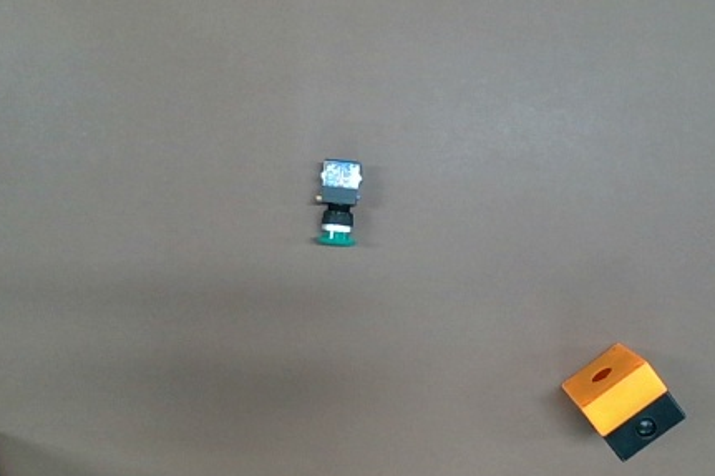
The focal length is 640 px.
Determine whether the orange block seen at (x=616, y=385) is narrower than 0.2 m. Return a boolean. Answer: True
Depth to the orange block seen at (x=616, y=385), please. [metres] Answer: 0.571
